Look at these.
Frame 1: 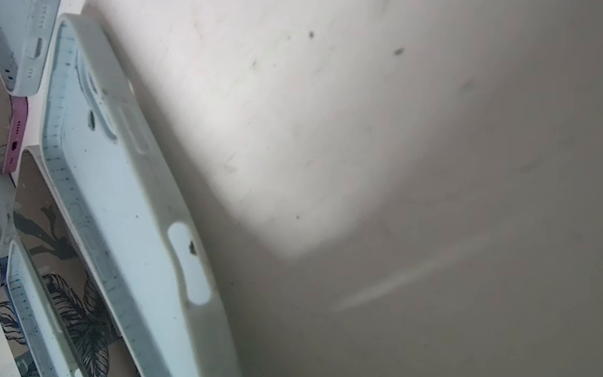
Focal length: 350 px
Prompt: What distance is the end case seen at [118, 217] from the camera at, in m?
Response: 0.122 m

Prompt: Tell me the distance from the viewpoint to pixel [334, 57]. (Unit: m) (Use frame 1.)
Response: 0.073 m

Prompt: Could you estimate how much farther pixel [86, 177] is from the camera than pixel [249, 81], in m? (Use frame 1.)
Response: 0.048 m

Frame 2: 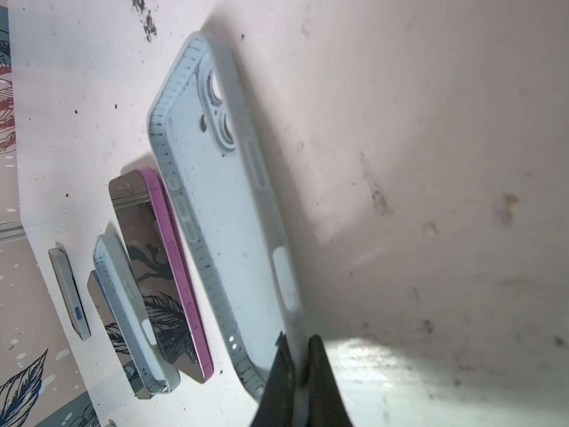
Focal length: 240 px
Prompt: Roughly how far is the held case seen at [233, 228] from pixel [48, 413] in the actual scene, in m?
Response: 0.897 m

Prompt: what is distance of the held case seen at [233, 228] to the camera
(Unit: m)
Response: 0.120 m

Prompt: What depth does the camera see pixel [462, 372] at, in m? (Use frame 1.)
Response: 0.072 m

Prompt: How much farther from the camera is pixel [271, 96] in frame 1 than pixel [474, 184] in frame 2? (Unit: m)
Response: 0.023 m

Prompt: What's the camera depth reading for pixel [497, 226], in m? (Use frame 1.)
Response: 0.065 m

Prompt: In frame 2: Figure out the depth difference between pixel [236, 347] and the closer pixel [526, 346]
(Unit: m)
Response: 0.079 m

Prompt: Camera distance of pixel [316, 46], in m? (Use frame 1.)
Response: 0.074 m

